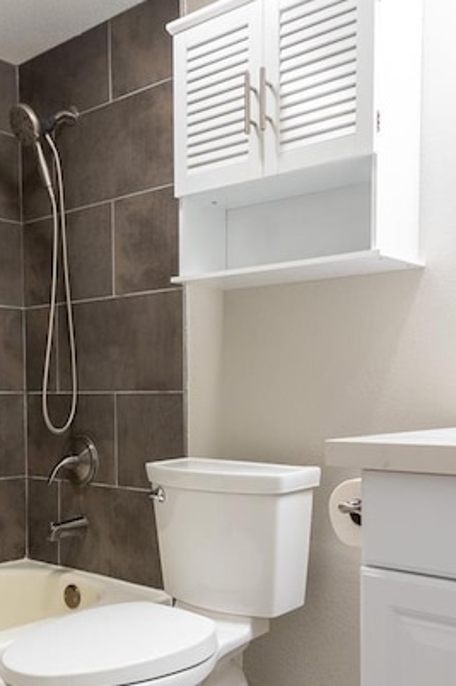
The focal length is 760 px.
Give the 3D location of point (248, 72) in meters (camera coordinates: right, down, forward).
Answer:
(0.05, -0.64, 1.91)

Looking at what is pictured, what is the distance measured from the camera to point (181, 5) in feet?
7.57

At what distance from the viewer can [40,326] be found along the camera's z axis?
2.64 metres

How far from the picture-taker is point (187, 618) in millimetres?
1604

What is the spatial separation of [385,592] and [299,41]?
4.16 ft

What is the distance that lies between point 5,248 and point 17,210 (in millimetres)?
153

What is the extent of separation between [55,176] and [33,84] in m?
0.38

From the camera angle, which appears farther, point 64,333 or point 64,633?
point 64,333

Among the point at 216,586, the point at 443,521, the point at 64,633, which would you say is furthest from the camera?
the point at 216,586

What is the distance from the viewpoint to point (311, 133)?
180 centimetres

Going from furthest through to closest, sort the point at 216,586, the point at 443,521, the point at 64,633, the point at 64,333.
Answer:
the point at 64,333, the point at 216,586, the point at 64,633, the point at 443,521

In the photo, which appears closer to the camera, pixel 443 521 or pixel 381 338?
pixel 443 521

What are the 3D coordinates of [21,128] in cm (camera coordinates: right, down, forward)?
(-66, -67, 249)

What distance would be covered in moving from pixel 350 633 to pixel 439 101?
130cm

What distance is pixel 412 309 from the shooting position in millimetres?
1817

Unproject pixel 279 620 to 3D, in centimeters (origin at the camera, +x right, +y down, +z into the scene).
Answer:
(14, 76, 200)

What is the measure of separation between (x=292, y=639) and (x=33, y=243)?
159 cm

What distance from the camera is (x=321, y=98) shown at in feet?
5.85

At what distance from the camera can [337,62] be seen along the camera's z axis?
1.75 metres

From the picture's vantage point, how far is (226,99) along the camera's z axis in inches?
77.2

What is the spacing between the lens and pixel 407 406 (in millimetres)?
1799

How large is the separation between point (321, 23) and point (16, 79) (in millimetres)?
1401

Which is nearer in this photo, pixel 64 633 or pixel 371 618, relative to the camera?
pixel 371 618
